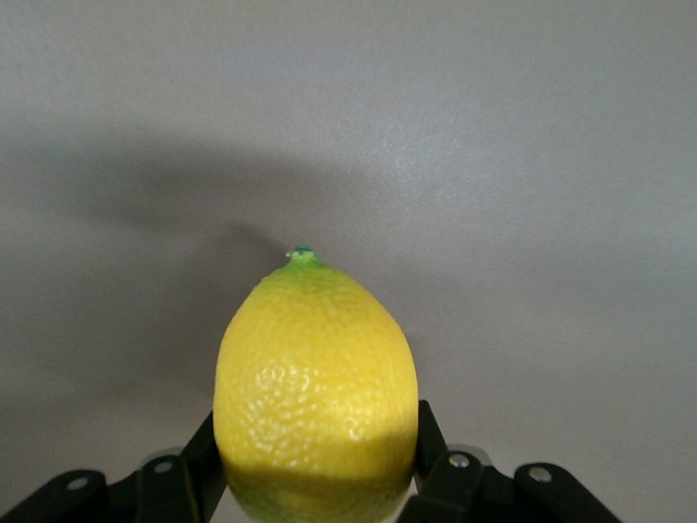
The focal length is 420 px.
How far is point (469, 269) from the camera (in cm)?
20.6
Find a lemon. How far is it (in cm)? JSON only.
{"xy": [316, 398], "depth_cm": 11.4}
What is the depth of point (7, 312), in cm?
19.4
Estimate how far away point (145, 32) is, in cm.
17.4
